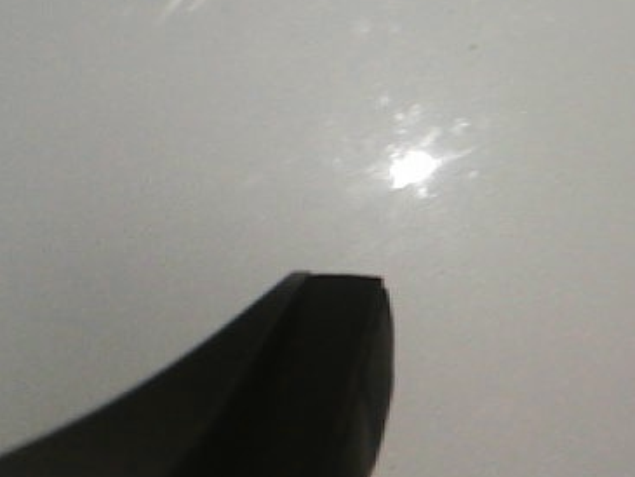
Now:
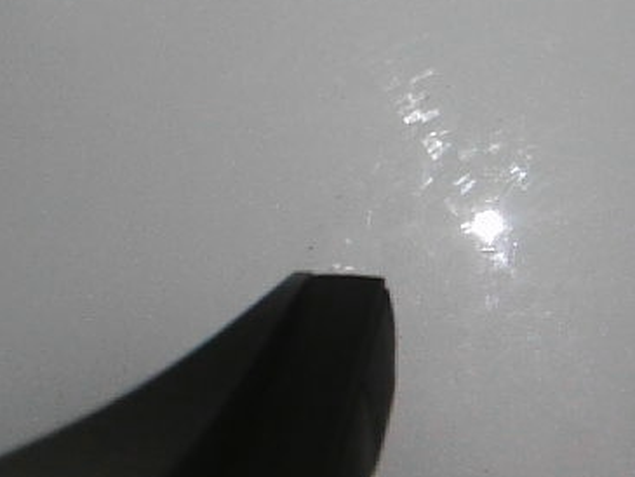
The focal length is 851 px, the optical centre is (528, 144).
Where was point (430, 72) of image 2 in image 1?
hidden
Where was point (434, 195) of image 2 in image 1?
out of view
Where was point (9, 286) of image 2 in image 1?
out of view
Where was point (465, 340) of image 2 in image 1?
out of view
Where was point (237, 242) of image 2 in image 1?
out of view
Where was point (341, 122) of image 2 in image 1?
out of view
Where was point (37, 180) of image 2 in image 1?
out of view
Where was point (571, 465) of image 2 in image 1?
out of view
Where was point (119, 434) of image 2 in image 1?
on the gripper
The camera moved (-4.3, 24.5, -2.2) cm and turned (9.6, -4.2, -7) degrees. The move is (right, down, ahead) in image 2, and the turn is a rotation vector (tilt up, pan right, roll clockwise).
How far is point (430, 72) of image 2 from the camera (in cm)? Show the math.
Match in image 1: hidden, so can't triangulate
Estimated depth: about 45.9 cm
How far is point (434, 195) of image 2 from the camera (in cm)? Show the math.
Match in image 1: out of view, so can't triangulate
Estimated depth: about 41.3 cm
